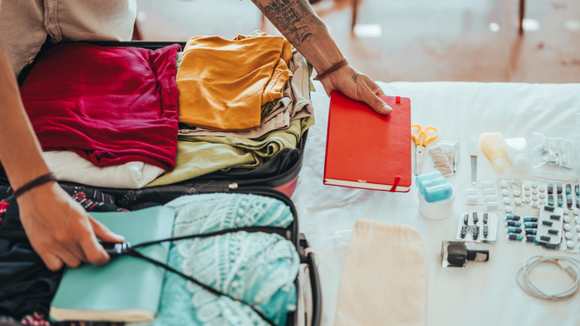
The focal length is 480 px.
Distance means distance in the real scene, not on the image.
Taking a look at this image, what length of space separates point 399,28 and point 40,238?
1756 millimetres

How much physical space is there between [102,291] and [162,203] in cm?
28

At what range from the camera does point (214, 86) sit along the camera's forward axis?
1187 millimetres

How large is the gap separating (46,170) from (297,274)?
1.58 feet

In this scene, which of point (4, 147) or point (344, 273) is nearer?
point (4, 147)

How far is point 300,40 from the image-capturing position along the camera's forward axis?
1.24 metres

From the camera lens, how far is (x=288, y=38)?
1.25 m

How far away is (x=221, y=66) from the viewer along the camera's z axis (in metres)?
1.22

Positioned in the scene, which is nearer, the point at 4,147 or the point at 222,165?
the point at 4,147

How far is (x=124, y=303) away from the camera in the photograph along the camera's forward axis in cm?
77

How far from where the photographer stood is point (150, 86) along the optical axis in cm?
120

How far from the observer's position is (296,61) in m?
1.27

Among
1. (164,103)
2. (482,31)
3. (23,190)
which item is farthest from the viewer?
(482,31)

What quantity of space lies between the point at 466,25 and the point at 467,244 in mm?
1370

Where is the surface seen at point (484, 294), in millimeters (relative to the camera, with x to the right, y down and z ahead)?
(391, 265, 978)

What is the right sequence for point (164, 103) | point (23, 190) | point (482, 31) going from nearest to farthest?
point (23, 190)
point (164, 103)
point (482, 31)

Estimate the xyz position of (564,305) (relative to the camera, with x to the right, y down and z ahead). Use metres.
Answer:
(0.54, 0.28, 0.95)

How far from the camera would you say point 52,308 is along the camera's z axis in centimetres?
77

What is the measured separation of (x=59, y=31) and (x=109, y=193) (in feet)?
1.74

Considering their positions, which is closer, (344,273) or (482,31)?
(344,273)

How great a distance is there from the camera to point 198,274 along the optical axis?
2.69 feet

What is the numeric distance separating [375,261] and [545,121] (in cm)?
63

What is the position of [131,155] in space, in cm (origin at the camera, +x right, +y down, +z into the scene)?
(-34, -2, 104)
